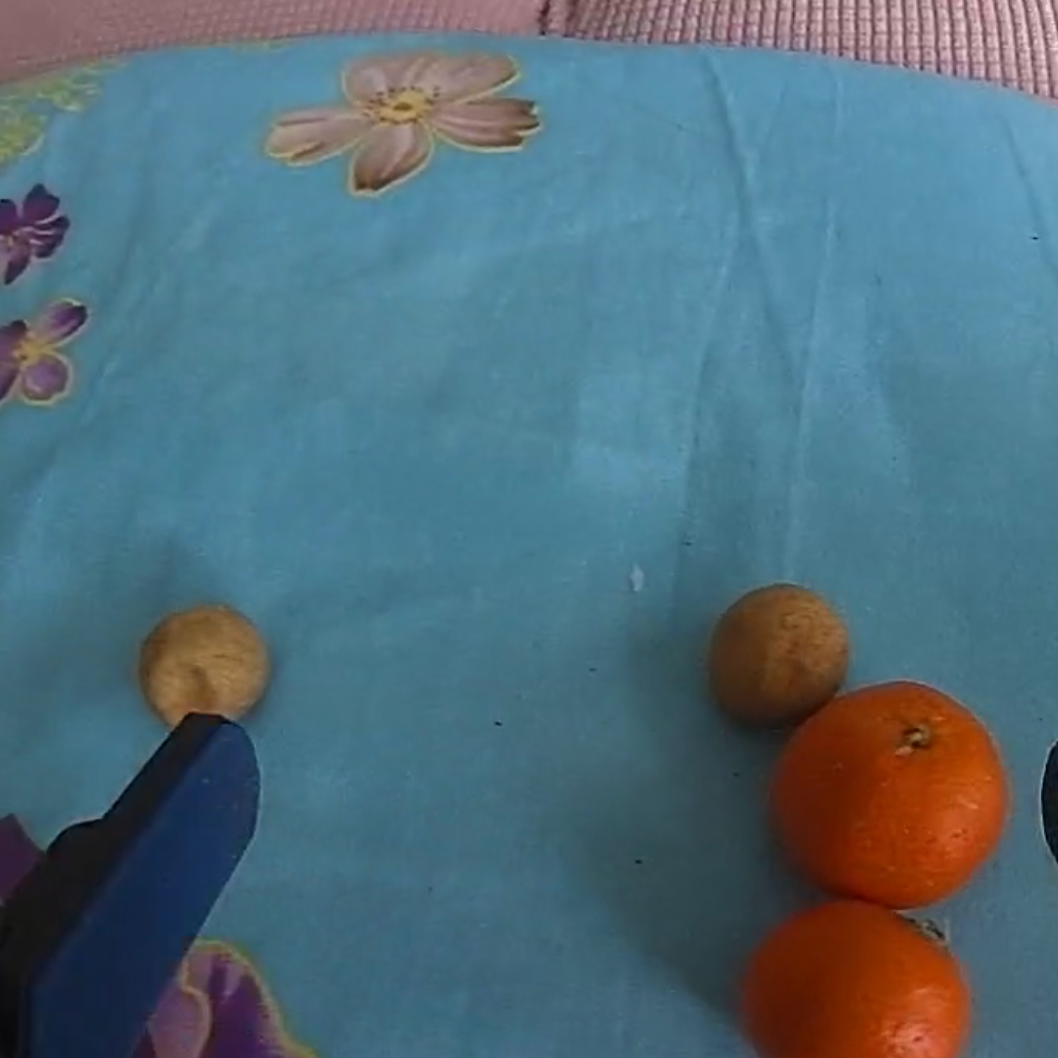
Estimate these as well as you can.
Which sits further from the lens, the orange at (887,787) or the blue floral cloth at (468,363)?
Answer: The blue floral cloth.
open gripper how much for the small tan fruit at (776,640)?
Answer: 2.5 centimeters.
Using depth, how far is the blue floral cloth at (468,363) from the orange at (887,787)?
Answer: 13.9 centimeters.
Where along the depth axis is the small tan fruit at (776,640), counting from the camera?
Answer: 16.1 centimeters.
